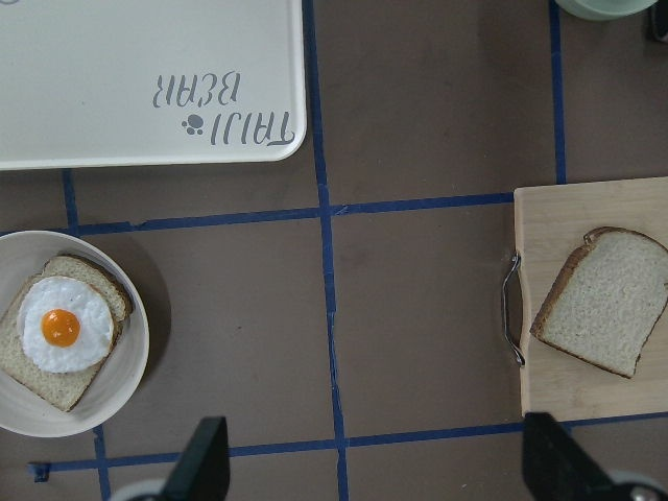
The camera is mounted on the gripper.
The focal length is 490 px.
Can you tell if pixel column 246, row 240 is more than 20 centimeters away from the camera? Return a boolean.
true

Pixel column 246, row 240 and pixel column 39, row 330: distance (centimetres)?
~20.9 centimeters

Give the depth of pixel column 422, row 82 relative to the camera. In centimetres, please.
~46.7 centimeters

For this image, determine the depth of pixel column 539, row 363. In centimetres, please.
~48.2 centimeters

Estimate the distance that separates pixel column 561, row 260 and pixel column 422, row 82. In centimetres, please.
~21.9 centimeters

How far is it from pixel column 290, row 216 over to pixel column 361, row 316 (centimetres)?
~12.2 centimeters

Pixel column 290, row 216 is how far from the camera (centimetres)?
~47.5 centimeters

